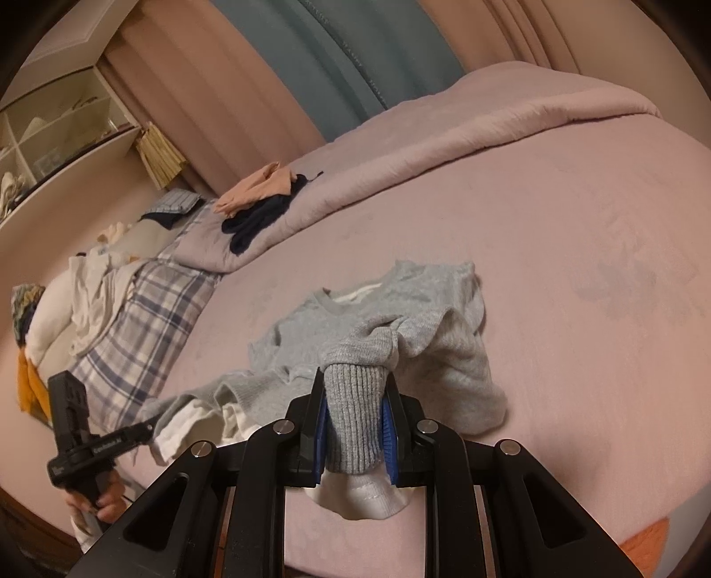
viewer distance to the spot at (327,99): 1086 mm
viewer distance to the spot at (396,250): 452 mm
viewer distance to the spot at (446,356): 145 mm
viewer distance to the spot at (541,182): 354 mm
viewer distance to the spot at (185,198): 1247 mm
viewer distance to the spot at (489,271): 311 mm
